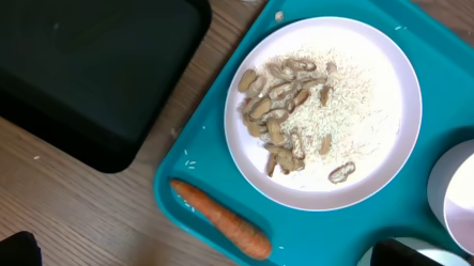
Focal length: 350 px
What's the along-axis gap between the gripper tips and the carrot at (222, 218), in centimetres? Digits only.
=> 20.3
gap between jaw tips and the plate at (323, 112), in centimetres? Digits only.
=> 26.6
You're trying to reach the carrot at (222, 218). Move left or right?
=> right
